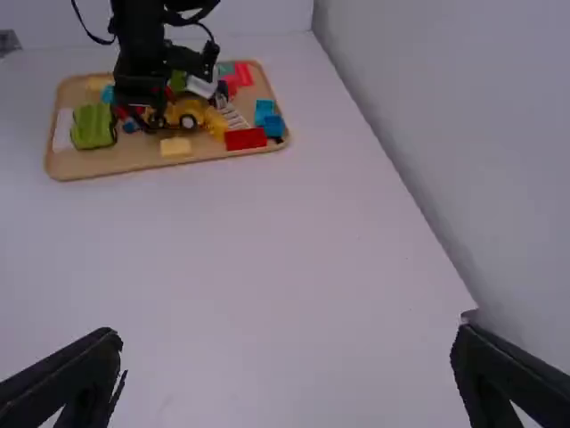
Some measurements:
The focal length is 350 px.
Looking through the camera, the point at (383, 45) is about 0.59 m away.
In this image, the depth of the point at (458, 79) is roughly 0.44 m.
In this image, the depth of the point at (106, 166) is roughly 0.53 m.
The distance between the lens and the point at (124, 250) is 0.45 m.
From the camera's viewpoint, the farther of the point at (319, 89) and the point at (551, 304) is the point at (319, 89).
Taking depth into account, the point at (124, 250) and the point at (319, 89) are 0.47 m apart.
